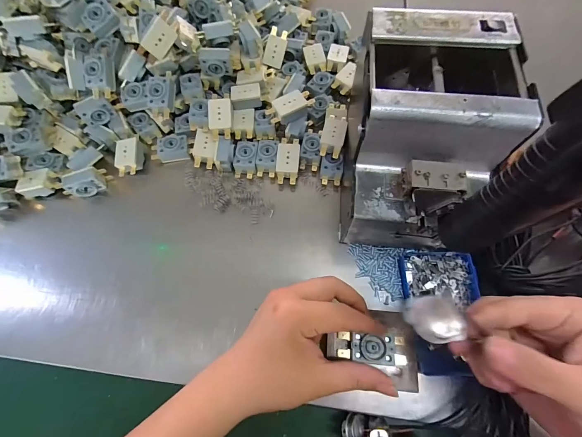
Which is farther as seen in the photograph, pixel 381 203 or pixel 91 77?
pixel 91 77

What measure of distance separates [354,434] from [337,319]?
11.8 centimetres

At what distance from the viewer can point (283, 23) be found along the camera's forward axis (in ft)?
1.400

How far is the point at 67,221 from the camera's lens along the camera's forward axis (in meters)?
0.365

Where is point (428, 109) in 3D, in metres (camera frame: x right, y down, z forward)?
(0.100, -0.080, 0.209)

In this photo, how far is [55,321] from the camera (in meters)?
0.301

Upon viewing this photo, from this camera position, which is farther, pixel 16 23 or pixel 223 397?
pixel 16 23

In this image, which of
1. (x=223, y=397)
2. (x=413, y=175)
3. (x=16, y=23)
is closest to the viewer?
(x=223, y=397)

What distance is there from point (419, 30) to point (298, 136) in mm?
164

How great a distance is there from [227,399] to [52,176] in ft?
1.124

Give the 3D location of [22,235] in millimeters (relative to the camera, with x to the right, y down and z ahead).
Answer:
(-326, 21, 347)

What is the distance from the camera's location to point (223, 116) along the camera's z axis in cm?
34.8

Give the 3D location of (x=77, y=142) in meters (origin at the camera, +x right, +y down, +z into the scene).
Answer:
(-0.280, -0.100, 0.375)

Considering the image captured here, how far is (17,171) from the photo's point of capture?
344 millimetres

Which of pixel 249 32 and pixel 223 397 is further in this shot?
pixel 249 32

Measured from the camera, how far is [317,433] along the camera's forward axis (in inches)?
10.62

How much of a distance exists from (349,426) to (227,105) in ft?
1.188

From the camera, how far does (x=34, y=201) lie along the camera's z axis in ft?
1.206

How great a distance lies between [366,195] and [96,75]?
0.350 meters

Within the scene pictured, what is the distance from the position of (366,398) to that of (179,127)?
14.90 inches

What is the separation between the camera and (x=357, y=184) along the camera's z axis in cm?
26.0

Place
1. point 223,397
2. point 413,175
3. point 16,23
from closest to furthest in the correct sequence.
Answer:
point 223,397, point 413,175, point 16,23

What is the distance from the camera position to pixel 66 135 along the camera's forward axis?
37.3 cm
